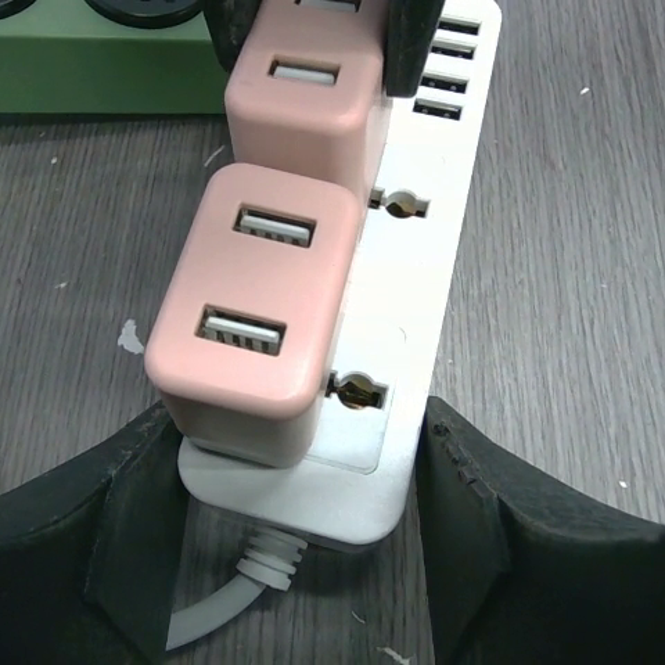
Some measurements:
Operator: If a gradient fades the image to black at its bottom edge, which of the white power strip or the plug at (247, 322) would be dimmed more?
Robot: the white power strip
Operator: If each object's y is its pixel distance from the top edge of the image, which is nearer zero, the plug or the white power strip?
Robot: the plug
